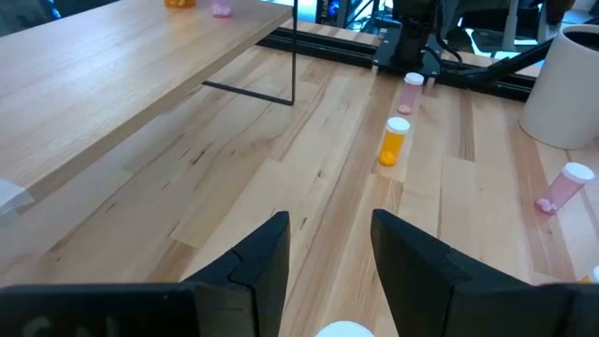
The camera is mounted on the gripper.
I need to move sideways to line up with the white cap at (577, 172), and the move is 284 mm to the right.
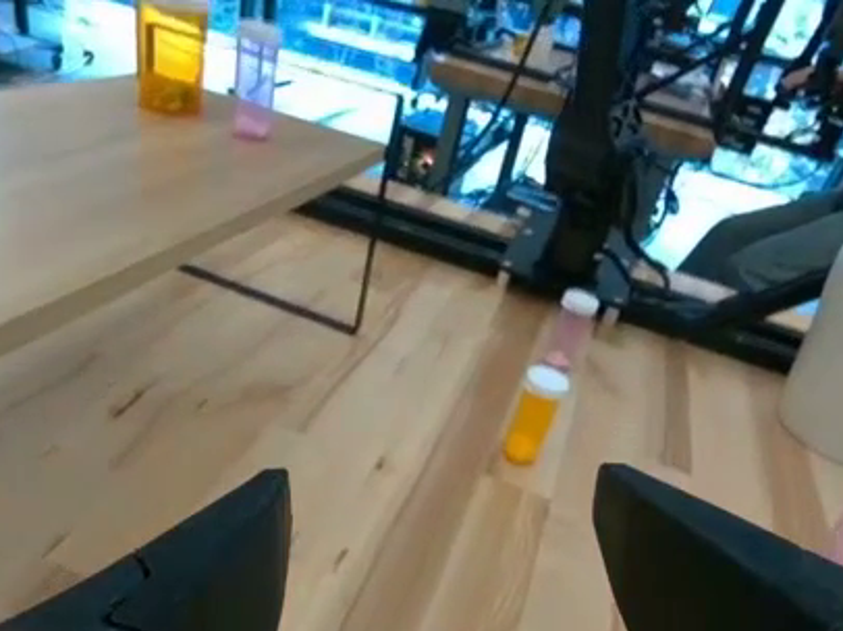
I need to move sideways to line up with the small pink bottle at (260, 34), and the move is 77 mm to the left.
